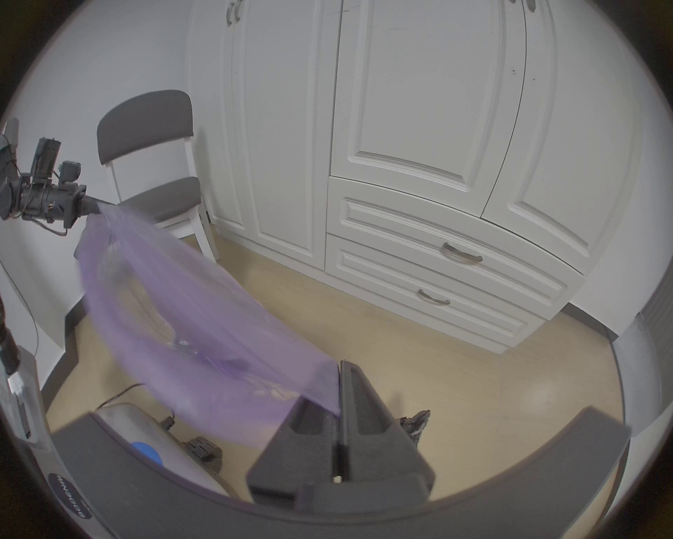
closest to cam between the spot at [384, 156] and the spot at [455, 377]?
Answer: That would be the spot at [384, 156].
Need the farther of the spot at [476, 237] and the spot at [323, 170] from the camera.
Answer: Looks like the spot at [323, 170].
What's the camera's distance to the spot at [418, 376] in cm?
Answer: Roughly 50.1 cm.
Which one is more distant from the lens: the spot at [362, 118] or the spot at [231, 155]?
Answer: the spot at [231, 155]
